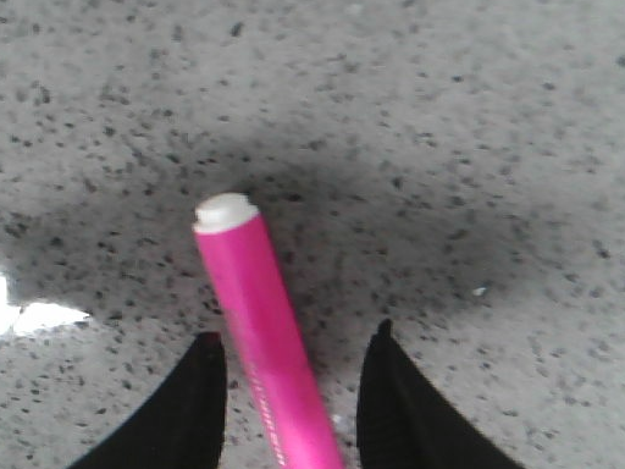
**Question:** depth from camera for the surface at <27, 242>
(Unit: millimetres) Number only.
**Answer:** 140

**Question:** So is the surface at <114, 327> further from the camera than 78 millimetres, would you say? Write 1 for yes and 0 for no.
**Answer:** 1

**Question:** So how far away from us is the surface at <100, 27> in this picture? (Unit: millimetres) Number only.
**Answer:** 133

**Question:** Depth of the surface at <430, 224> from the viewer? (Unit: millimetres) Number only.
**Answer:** 156

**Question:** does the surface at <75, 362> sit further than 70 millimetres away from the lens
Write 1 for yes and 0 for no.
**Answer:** 1

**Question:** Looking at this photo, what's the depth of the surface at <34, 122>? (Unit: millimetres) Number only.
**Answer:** 135

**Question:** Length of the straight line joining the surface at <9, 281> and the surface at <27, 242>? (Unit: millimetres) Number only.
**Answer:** 10

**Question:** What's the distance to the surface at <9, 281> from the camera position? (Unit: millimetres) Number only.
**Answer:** 141

